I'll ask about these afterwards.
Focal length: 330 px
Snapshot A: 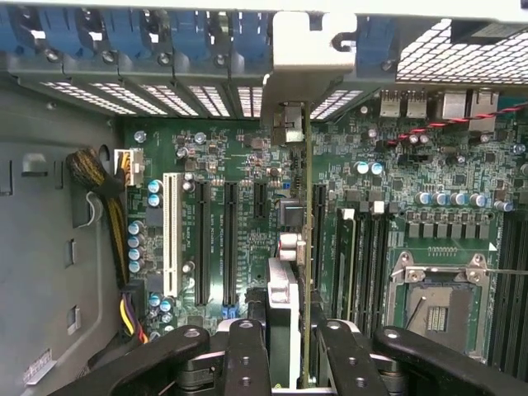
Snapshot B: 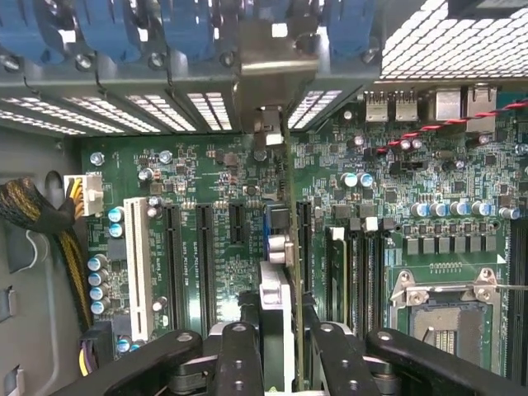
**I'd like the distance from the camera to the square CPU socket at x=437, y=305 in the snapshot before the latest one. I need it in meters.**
0.242 metres

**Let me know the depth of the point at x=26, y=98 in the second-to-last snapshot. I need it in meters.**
0.139 metres

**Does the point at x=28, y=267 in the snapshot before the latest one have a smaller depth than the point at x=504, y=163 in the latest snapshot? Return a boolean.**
true

